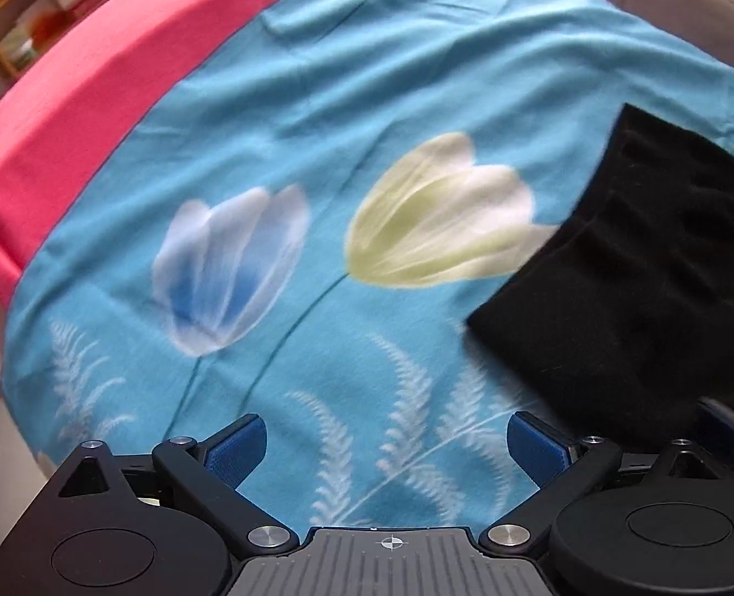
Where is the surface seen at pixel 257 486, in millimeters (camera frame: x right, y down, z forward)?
(-62, 103, 203)

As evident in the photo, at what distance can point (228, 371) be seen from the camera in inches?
9.19

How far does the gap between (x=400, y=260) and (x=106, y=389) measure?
0.21 m

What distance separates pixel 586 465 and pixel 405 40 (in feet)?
1.24

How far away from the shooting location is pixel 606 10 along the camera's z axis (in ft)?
1.05

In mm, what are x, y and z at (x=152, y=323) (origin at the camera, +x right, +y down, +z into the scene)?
(-148, 16, 253)

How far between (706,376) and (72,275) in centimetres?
45.8

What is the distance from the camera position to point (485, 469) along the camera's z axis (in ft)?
0.63

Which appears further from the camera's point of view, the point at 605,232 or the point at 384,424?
the point at 605,232

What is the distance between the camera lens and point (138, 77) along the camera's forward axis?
30.1 cm

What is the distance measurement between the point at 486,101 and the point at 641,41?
225 millimetres

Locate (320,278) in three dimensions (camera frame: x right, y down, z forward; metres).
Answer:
(-0.029, -0.012, 0.253)

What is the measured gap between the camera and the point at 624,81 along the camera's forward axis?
0.29 metres

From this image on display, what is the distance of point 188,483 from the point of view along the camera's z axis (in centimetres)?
7.7

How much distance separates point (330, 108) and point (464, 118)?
4.30 inches

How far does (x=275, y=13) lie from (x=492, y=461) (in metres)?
0.44

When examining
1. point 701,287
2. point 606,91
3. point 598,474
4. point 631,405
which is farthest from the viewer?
point 606,91

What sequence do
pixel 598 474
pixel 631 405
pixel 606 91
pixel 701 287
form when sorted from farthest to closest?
pixel 606 91, pixel 701 287, pixel 631 405, pixel 598 474

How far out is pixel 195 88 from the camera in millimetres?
313

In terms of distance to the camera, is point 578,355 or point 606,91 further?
point 606,91

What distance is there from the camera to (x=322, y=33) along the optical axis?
1.123 ft

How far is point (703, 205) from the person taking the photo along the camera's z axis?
0.23 meters

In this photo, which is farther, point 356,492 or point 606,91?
point 606,91
